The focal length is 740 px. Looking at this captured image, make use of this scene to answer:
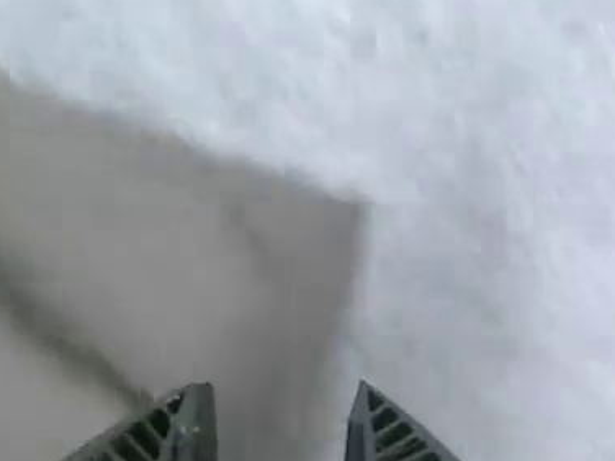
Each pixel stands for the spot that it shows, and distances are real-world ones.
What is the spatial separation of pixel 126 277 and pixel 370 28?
0.347 ft

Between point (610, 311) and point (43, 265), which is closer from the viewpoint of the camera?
point (43, 265)

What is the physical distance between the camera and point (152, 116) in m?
0.20

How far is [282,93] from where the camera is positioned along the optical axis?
0.22 m

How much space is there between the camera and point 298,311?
21.8 cm

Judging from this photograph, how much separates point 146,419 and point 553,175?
18.5 centimetres

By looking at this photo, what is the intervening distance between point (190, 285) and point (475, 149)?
0.10 m

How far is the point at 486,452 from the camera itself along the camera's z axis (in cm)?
24.2

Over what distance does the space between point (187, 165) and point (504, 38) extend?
0.12 meters

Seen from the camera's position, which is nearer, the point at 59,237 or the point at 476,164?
the point at 59,237

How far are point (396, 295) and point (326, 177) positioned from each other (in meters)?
0.04

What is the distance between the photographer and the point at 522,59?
0.25 meters

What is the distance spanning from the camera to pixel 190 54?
209 millimetres

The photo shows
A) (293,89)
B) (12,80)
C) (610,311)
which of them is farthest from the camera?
(610,311)

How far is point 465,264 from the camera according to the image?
24.2 centimetres

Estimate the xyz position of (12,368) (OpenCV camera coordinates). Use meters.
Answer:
(-0.077, 0.036, 0.186)

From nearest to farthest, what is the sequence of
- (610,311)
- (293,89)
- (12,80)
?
(12,80), (293,89), (610,311)

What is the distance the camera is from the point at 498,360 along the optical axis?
0.24 meters

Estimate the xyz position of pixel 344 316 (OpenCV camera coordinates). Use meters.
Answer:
(0.011, 0.026, 0.224)

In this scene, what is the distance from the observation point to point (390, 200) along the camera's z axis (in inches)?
9.12

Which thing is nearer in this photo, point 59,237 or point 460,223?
point 59,237

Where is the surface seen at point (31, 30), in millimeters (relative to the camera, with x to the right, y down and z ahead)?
(-71, -52, 192)

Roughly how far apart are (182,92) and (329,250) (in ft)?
0.21
